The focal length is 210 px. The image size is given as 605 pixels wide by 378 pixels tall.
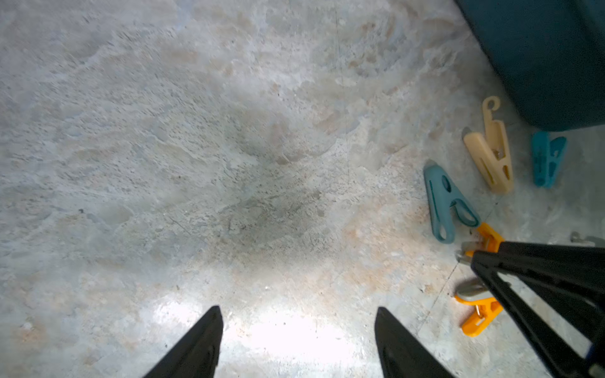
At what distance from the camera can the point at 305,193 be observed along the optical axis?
15.5cm

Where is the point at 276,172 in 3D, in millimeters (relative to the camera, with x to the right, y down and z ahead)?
(-15, -13, 150)

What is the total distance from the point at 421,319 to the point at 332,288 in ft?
0.270

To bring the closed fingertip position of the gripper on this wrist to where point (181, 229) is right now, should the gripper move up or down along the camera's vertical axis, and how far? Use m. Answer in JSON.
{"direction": "up", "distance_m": 0.028}

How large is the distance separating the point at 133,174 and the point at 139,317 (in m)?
0.083

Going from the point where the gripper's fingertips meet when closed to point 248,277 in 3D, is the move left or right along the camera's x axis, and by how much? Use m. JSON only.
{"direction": "left", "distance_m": 0.034}

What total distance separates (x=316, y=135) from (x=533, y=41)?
0.580 feet

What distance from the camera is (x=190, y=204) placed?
13.8 centimetres

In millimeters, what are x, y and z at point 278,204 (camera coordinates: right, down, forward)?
(-14, 8, 150)

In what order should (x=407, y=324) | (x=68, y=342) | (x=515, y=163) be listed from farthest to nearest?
(x=515, y=163) > (x=407, y=324) > (x=68, y=342)

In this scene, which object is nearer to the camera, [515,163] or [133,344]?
[133,344]

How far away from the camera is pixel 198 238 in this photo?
5.46 inches

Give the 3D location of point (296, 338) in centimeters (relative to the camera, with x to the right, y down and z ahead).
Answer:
(-0.1, 9.7, 15.0)

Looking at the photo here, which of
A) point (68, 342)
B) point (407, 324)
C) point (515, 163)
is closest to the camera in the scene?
point (68, 342)

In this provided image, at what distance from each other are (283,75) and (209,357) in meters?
0.158

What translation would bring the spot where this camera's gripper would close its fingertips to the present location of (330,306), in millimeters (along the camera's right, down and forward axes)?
(24, 29, 61)

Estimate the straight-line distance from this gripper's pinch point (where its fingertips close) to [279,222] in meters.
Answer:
0.064

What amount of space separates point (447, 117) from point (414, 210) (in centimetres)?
8.3

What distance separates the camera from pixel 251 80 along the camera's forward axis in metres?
0.148

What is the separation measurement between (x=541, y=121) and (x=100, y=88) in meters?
0.341

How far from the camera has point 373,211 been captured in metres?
0.165

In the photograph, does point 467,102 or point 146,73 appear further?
point 467,102

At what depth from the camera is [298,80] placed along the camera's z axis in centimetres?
15.6

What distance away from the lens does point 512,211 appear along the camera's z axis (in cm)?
19.5

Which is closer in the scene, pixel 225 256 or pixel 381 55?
pixel 225 256

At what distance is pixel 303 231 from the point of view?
0.503 ft

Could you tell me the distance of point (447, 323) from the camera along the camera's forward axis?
177 millimetres
